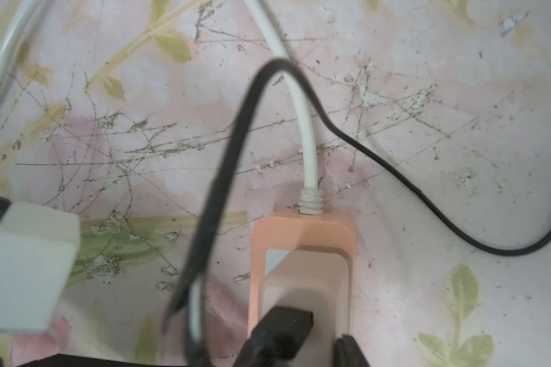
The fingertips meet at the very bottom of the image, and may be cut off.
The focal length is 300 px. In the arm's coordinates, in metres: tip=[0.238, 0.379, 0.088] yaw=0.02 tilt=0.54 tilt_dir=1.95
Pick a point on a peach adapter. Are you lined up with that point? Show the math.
Peach adapter: pixel (303, 281)
Spot straight below the gripper: (297, 353)
Offset right in the picture ≈ 0.002 m
Offset up in the picture ≈ 0.022 m
Picture right, in the arm's axes = (cos(yaw), sin(yaw)) = (cos(0.02), sin(0.02)) = (1.000, 0.020)
Picture up, in the arm's axes = (-sin(yaw), cos(yaw)) = (-0.020, 1.000)
Move = offset right × picture right + offset up × picture up = 0.002 × (1.000, 0.020) + 0.022 × (-0.020, 1.000) = (0.002, 0.022) m
New position = tip + move = (0.238, 0.379) + (0.002, 0.022) = (0.240, 0.401) m
Length of the move = √(0.002² + 0.022²) = 0.022 m
Lined up (within 0.02 m)? 0.022 ≥ 0.02, so no
